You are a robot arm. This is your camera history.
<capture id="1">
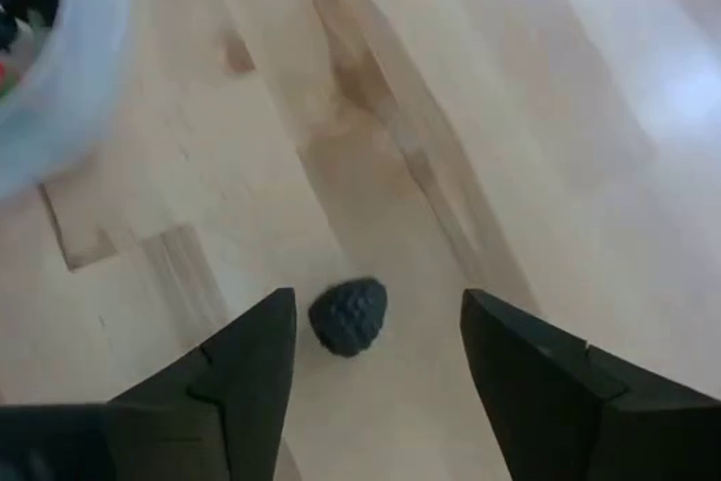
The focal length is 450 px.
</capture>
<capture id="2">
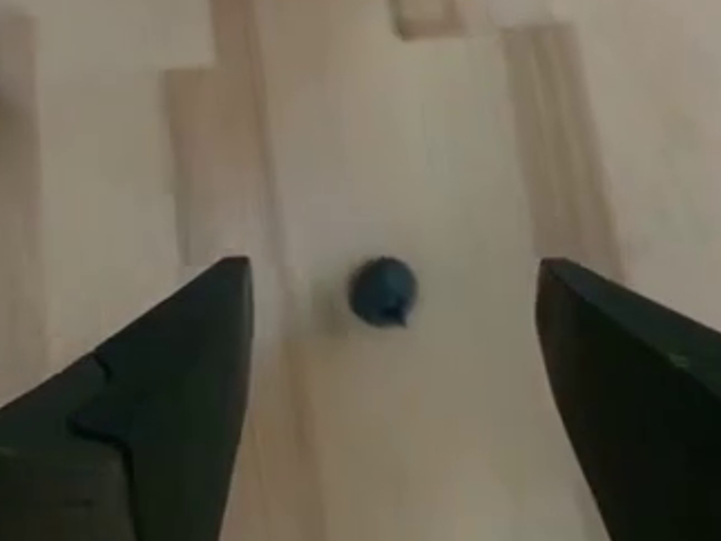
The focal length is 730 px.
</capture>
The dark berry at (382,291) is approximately 0.6 inches in width.
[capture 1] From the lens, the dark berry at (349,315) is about 5.6 inches away.
